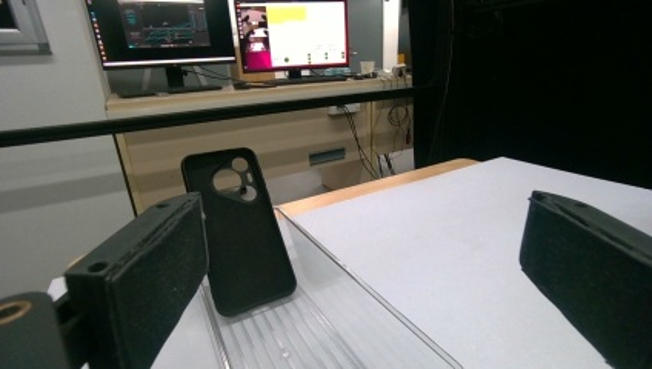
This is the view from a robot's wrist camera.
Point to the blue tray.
This photo doesn't show any blue tray.

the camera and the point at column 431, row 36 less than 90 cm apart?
No.

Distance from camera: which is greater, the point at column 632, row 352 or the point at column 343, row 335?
Ranking the point at column 632, row 352 and the point at column 343, row 335 by depth, the farther comes out as the point at column 343, row 335.

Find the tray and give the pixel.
column 308, row 329

